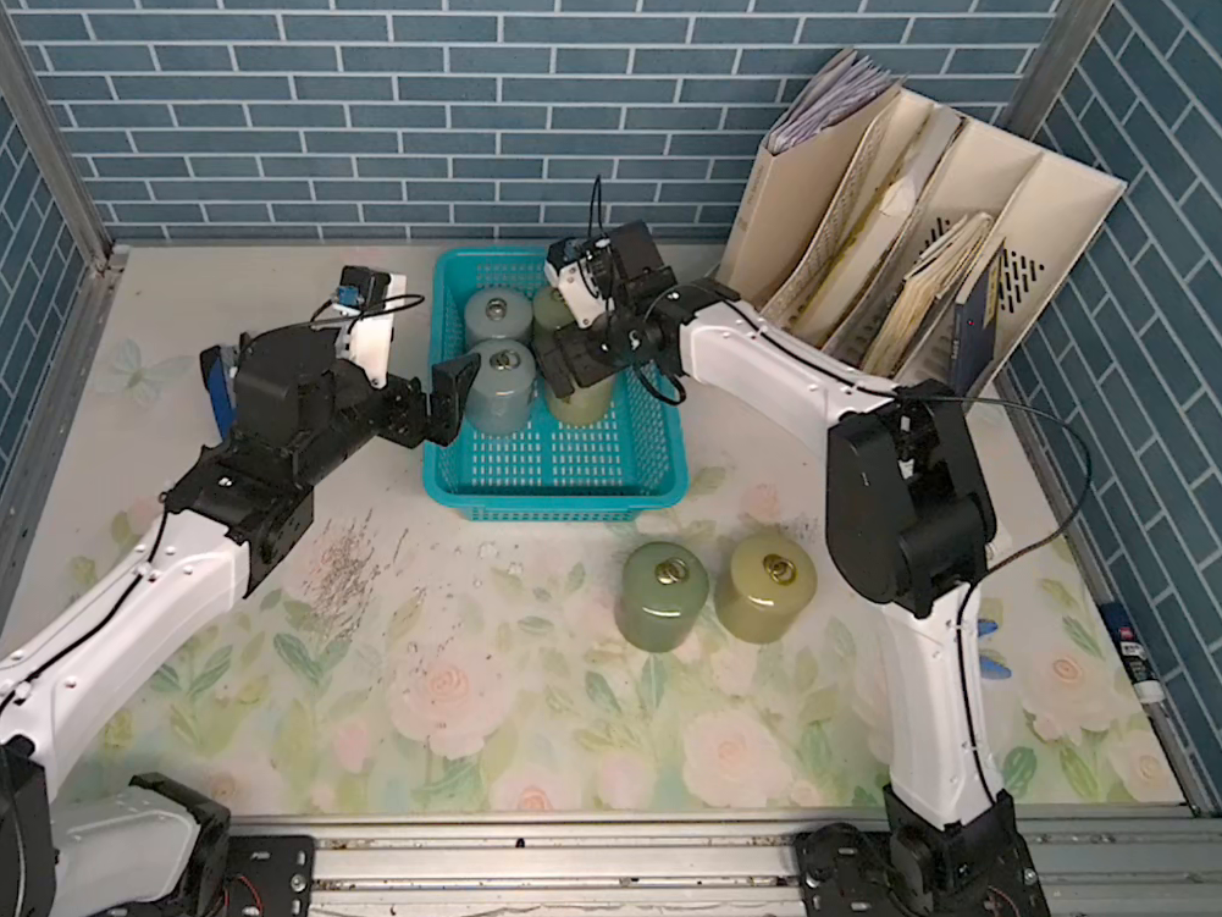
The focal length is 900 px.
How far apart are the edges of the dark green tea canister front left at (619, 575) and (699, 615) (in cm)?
8.3
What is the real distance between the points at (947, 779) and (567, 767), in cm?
32.3
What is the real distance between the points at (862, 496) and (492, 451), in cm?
52.6
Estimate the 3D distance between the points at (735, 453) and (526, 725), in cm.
38.1
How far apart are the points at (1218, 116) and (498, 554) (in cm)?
80.0
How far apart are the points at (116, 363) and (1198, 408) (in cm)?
116.2
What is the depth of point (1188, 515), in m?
0.855
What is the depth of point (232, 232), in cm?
127.1
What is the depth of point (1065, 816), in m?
0.811
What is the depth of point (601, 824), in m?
0.797
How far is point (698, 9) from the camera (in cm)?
100.9
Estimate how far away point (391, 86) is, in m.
1.080
